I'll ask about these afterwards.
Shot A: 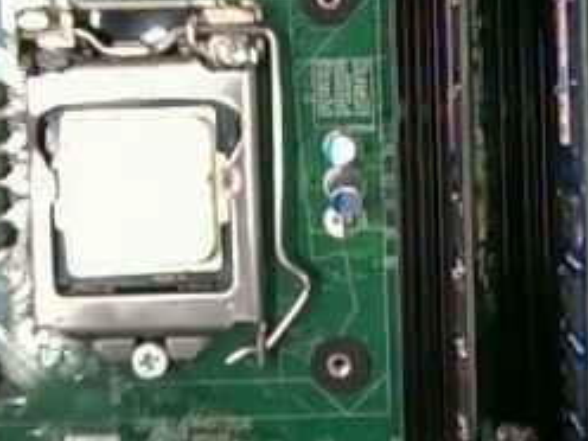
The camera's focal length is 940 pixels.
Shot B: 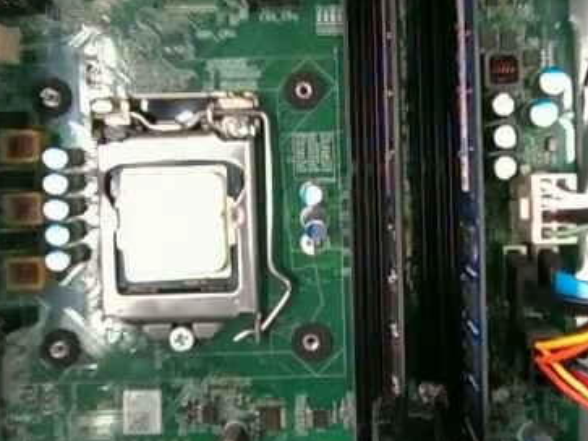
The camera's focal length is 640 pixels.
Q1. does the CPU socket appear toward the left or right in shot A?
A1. left

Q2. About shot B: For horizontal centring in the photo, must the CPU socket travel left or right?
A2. right

